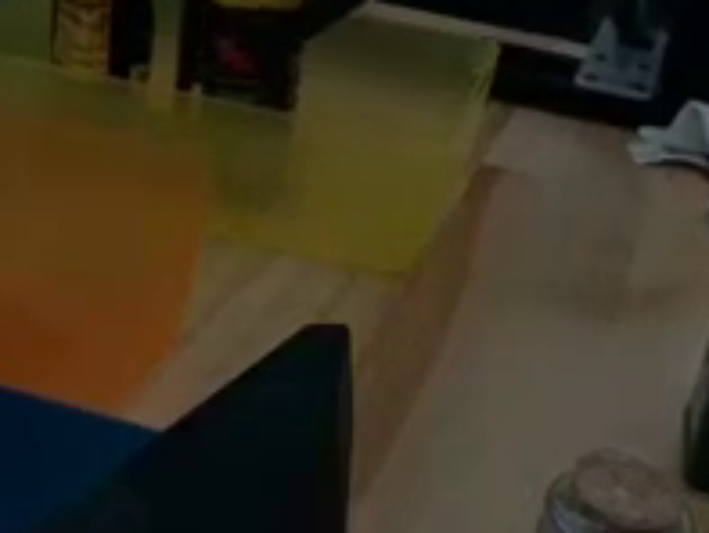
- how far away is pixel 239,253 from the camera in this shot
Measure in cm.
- 53.6 cm
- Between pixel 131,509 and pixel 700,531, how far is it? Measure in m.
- 0.356 m
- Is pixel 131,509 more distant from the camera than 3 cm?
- yes
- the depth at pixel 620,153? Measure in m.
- 0.711 m
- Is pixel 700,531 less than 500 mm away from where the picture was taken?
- yes
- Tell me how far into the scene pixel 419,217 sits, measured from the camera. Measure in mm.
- 523 mm
